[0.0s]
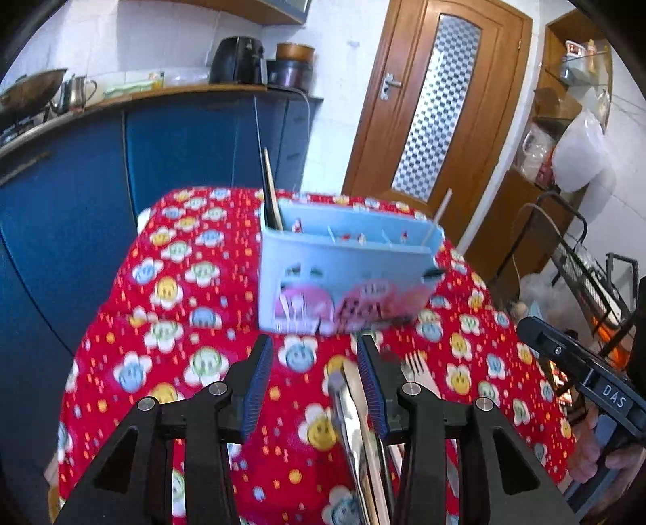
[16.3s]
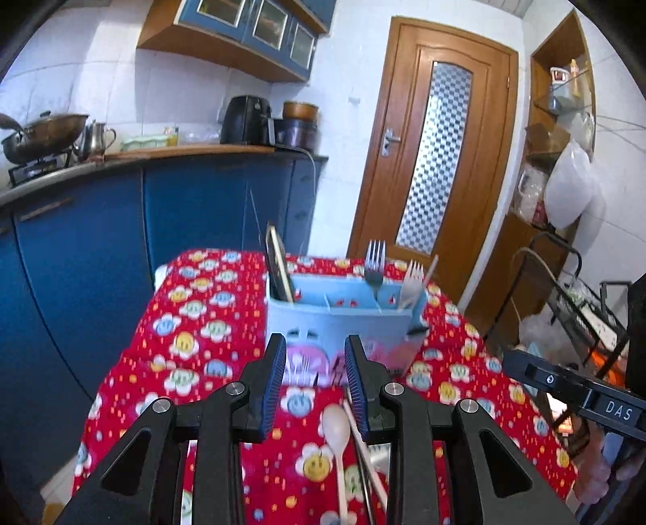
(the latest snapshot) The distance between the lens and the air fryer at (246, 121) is 1.012m.
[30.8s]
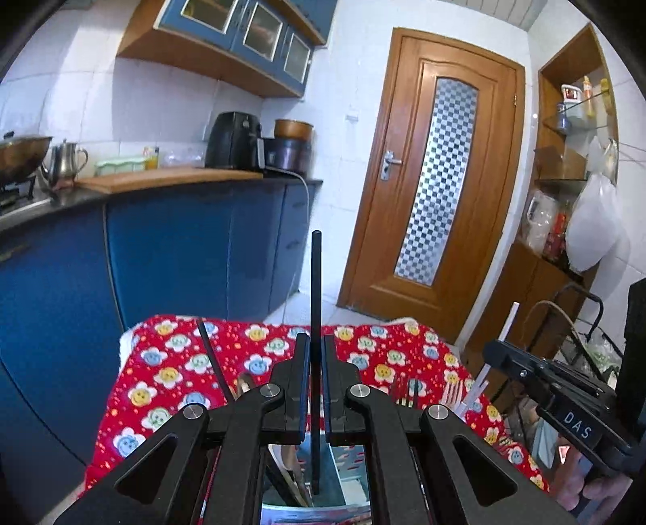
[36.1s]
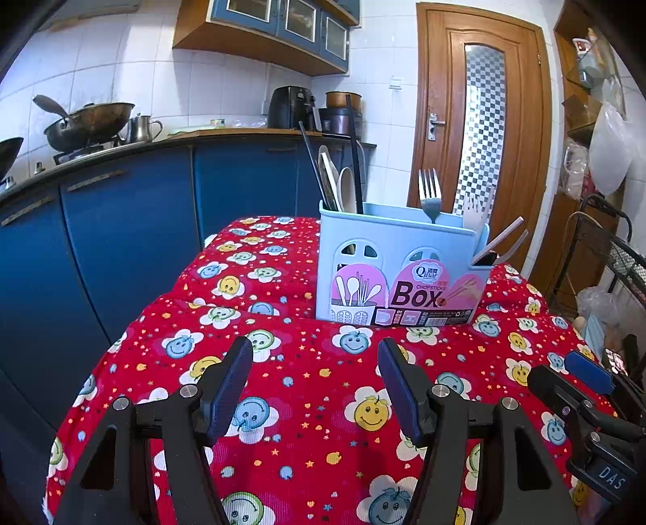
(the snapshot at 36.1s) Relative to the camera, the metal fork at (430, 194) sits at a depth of 0.240m.
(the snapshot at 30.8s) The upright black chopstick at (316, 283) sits 0.128m from the camera.
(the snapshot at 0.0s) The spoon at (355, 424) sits 0.175m from the camera.
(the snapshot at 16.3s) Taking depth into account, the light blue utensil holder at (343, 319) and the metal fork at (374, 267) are 0.083m apart.
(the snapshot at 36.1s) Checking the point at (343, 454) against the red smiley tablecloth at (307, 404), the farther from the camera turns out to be the red smiley tablecloth at (307, 404).
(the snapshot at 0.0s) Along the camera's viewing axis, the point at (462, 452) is 0.055m out.
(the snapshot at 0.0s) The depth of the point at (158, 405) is 0.061m.
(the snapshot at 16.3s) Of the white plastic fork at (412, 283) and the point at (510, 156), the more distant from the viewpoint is the point at (510, 156).
